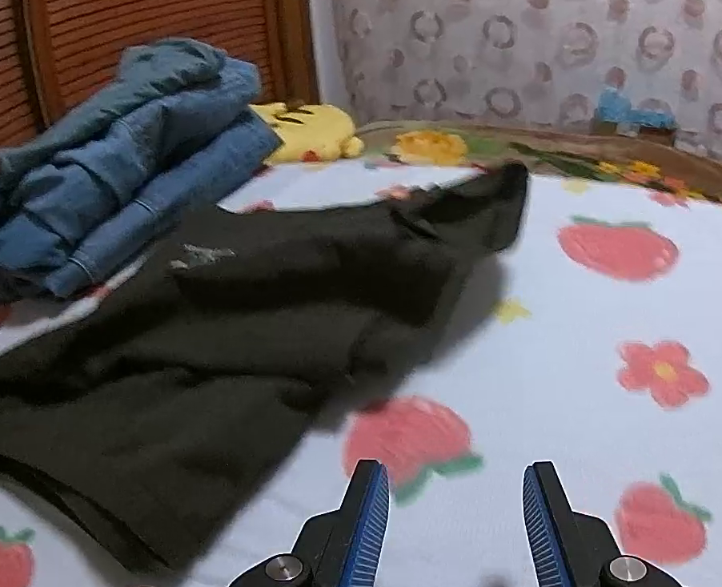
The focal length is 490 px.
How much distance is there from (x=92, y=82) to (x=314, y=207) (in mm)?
721

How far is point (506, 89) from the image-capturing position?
1.823m

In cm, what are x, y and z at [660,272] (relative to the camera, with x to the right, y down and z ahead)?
(17.7, -1.6, 26.1)

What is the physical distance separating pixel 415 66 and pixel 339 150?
3.331 ft

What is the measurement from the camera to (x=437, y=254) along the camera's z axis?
0.221 metres

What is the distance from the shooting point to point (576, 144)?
3.956ft

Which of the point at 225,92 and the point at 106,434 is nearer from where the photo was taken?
the point at 106,434

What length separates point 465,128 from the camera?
1.361 meters

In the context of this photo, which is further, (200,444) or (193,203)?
(193,203)

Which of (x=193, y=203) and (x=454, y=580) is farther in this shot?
(x=193, y=203)

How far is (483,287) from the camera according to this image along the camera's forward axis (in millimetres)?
265

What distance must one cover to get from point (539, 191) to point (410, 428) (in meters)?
0.249

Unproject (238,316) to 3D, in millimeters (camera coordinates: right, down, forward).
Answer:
(-58, 10, 230)

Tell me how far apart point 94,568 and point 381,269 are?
179 mm

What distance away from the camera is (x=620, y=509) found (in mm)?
143

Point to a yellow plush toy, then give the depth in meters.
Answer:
(311, 125), 1.156 meters

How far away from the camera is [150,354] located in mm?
212

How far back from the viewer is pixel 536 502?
0.095 meters
